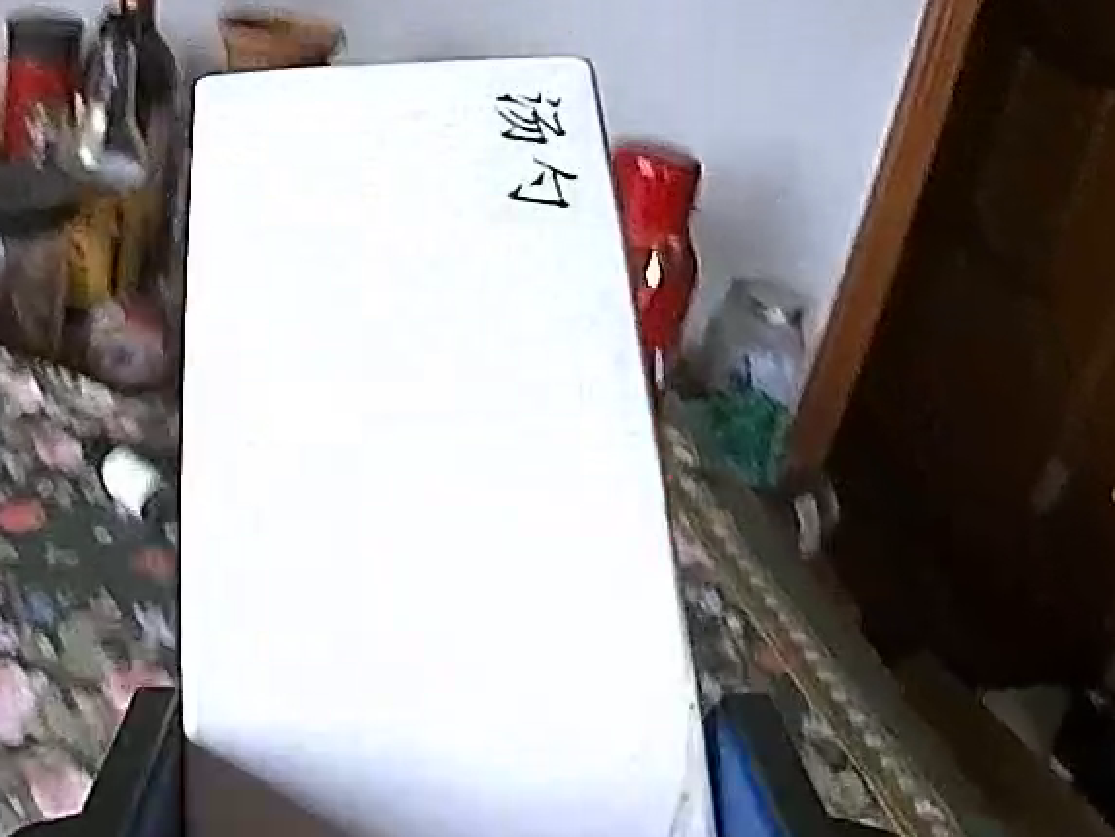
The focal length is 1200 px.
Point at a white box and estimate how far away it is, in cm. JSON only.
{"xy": [438, 727], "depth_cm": 10.9}
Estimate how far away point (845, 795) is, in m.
0.563
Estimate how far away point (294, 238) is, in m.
0.131
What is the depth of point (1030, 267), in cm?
191.8
